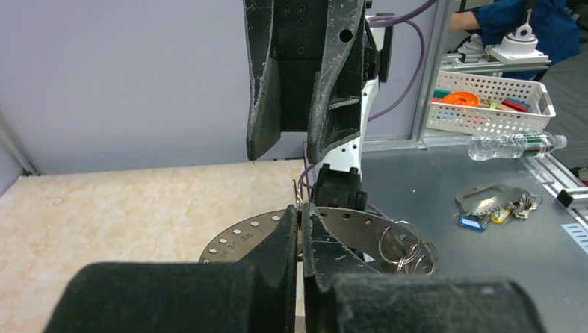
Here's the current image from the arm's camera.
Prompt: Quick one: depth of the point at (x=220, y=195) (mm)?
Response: Approx. 716 millimeters.

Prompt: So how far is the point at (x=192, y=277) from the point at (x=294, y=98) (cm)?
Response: Approx. 20.1 centimeters.

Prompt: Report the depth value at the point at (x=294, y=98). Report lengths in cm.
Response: Approx. 22.7 centimeters.

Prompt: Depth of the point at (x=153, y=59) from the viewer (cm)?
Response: Approx. 70.8 centimeters.

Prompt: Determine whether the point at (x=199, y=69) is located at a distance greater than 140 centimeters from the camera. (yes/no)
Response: No.

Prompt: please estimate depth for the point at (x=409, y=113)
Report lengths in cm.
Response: Approx. 81.0 centimeters.

